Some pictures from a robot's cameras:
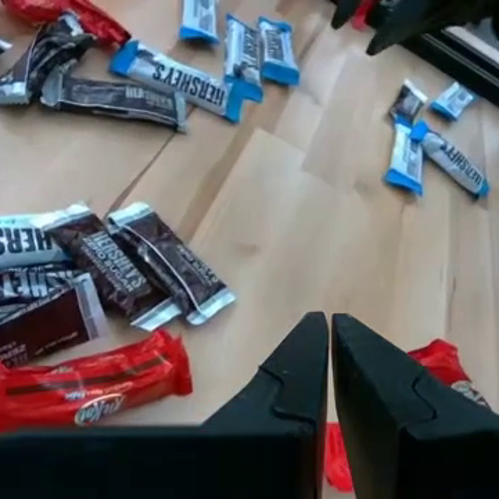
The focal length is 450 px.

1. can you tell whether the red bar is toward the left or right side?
left
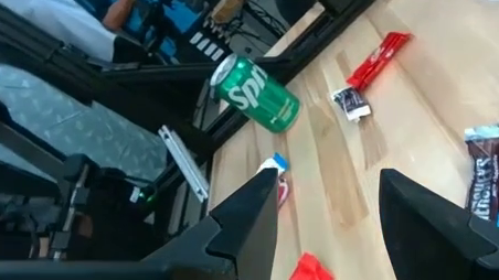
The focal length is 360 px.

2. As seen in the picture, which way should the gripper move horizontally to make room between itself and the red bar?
left
